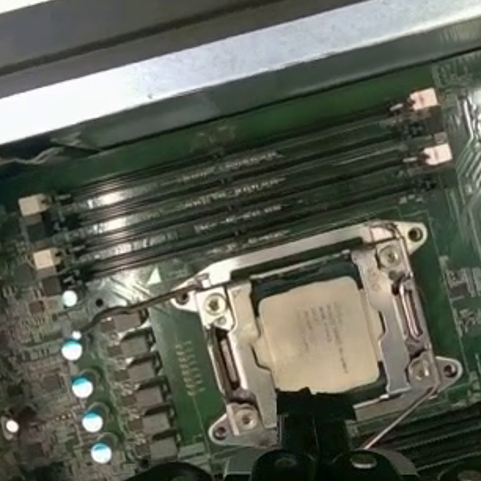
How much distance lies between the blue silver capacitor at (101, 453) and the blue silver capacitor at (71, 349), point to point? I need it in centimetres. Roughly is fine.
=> 4
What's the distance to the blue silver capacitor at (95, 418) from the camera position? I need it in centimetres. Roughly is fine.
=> 24
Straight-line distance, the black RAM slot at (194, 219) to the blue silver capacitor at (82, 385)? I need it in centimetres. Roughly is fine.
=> 8
